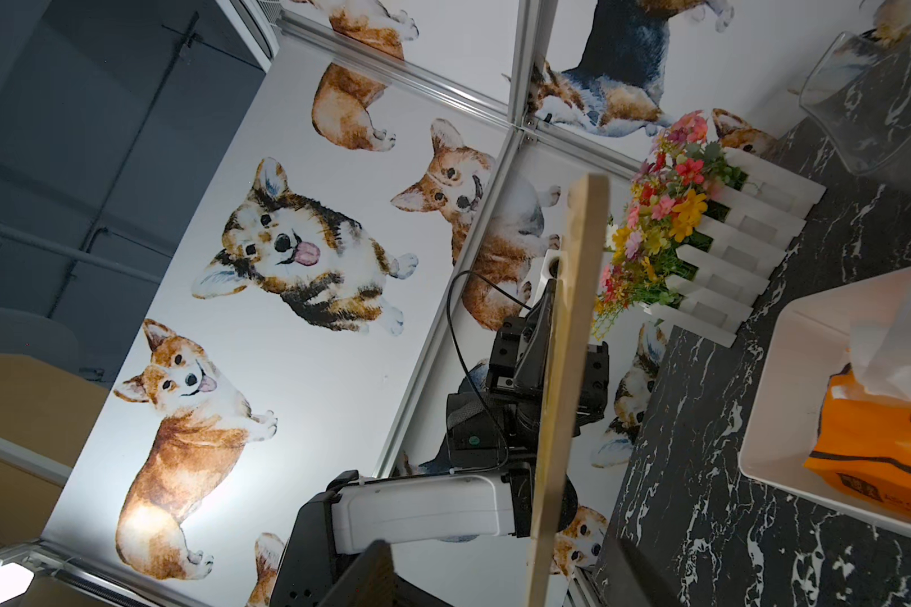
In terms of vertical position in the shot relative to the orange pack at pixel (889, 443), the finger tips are further down.
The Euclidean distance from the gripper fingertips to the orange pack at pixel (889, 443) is 23 cm.
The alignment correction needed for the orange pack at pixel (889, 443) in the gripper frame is 21 cm to the right and 5 cm down.
